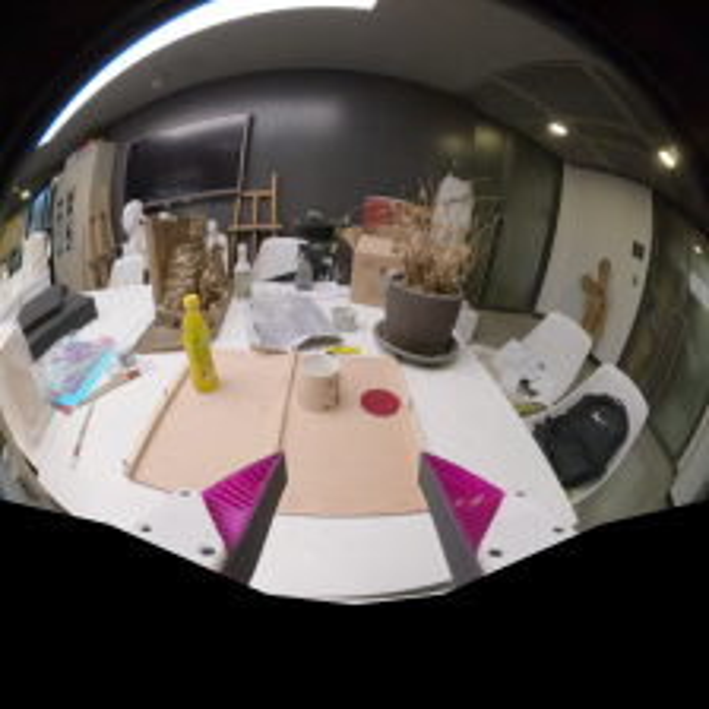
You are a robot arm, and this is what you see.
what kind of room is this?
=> It looks like an indoor art studio or workroom, with easels and a big shared table.
How far apart are the small pale cup at x=318, y=381 and the spot at x=356, y=517 in real space, point to point?
=> 264 millimeters
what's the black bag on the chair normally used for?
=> It's a backpack, used for carrying personal belongings on your back.
distance camera the spot at x=558, y=368
=> 1174 millimeters
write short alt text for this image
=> Fisheye view of a robot gripper facing a cluttered table with a mug, a bottle and a potted dried plant.
What's the distance from my viewpoint to the yellow bottle at x=197, y=343?
=> 507 millimeters
Is it the point at x=223, y=419 or the white table at x=349, y=545 that's closer to the camera?
=> the white table
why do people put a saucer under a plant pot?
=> It catches water that drains out so the surface underneath stays dry.
